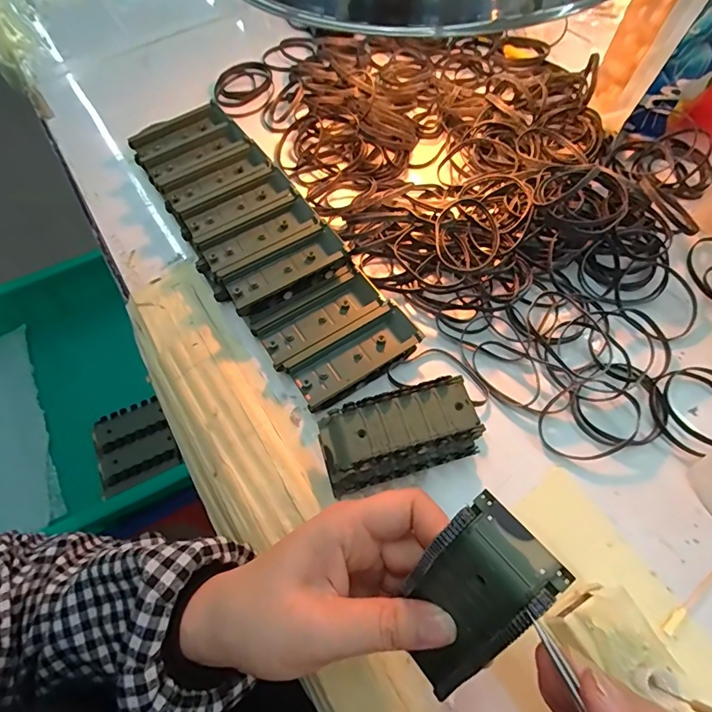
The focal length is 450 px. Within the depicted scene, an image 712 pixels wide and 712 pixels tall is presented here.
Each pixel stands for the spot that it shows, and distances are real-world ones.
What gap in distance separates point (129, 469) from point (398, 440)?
0.397 m

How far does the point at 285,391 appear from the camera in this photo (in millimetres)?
340

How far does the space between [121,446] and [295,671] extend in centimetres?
44.9

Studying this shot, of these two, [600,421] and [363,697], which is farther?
[600,421]

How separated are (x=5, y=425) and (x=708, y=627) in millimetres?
729

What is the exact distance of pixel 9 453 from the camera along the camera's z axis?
1.850 ft

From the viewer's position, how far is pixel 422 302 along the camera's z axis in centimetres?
36.6

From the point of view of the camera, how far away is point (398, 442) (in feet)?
0.927

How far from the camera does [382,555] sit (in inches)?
8.65

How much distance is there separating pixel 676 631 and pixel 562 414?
13.4cm

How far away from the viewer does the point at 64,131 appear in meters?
0.522

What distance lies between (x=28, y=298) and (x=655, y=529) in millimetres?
737

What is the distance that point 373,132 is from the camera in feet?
1.424

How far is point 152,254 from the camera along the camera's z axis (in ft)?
1.362

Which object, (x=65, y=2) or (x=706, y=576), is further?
(x=65, y=2)

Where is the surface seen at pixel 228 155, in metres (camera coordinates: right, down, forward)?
(-0.122, -0.191, 0.433)

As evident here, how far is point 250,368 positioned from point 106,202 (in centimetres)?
25.6

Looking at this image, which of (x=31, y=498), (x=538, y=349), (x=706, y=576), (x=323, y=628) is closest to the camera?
(x=323, y=628)

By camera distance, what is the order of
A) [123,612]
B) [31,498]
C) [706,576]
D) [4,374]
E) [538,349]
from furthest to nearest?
[4,374] > [31,498] > [538,349] > [706,576] > [123,612]

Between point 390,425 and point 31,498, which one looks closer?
point 390,425

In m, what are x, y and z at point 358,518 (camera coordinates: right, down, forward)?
(0.001, 0.076, 0.212)

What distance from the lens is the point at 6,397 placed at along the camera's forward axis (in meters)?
0.600

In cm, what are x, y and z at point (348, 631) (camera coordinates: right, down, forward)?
(-0.3, 11.4, 18.7)
